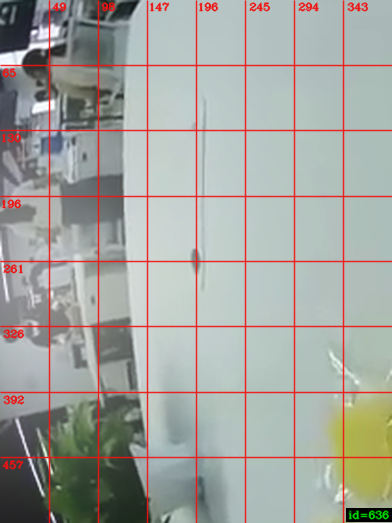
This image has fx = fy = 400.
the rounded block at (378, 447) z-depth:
21.7 cm
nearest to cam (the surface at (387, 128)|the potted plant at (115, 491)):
The surface at (387, 128)
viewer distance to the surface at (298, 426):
37.6 cm
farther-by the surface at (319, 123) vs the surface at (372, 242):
5.0 cm
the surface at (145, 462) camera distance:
70.3 cm
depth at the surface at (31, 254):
624.7 cm
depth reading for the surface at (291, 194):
36.8 cm
